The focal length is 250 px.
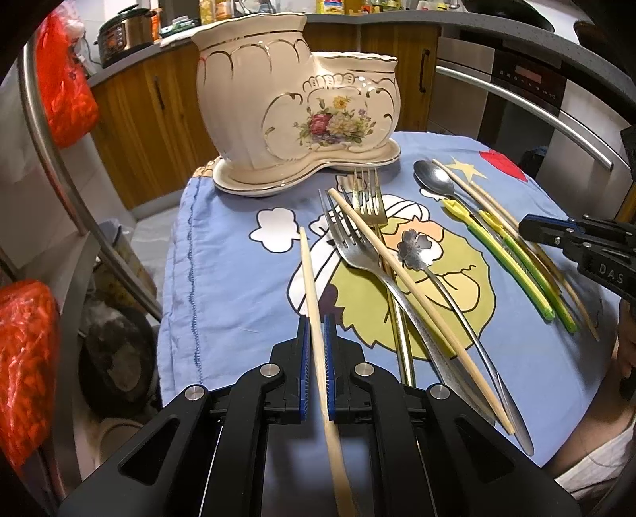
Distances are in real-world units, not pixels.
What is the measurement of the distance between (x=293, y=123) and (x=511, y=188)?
26.6 centimetres

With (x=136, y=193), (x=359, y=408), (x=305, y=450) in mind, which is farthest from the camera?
(x=136, y=193)

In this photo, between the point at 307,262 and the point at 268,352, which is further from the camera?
the point at 307,262

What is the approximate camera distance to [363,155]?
201 millimetres

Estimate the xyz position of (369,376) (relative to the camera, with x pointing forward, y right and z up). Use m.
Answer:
(0.075, 0.017, -0.038)

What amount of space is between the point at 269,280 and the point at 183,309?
0.06 meters

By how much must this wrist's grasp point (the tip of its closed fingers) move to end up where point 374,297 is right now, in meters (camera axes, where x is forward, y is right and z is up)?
(0.011, 0.033, 0.014)

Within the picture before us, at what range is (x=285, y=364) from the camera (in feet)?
0.28

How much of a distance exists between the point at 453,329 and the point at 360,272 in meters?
0.07

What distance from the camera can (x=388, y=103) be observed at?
0.16 m

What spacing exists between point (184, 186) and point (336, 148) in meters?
1.06

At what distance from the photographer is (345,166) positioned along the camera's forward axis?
0.21m

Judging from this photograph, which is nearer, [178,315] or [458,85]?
[178,315]

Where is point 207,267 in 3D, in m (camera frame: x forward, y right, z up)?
(0.155, -0.075, -0.003)

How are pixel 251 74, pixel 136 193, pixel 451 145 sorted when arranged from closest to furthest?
pixel 251 74
pixel 451 145
pixel 136 193

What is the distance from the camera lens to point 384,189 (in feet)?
0.70

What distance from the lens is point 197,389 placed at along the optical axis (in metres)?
0.07

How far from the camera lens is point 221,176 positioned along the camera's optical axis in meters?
0.20

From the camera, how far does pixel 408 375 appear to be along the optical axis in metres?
0.11

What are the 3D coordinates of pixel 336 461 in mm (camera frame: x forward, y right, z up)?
(81, 8, -86)

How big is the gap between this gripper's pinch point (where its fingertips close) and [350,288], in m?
0.03

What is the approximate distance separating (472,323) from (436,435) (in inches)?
3.83

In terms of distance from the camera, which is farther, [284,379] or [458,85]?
[458,85]

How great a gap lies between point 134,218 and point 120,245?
612 mm

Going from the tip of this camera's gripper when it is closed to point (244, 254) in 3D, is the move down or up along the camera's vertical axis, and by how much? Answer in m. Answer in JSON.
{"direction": "up", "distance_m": 0.040}

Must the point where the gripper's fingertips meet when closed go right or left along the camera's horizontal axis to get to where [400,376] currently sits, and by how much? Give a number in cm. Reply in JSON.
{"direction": "right", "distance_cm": 4.2}

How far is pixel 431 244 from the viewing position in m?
0.16
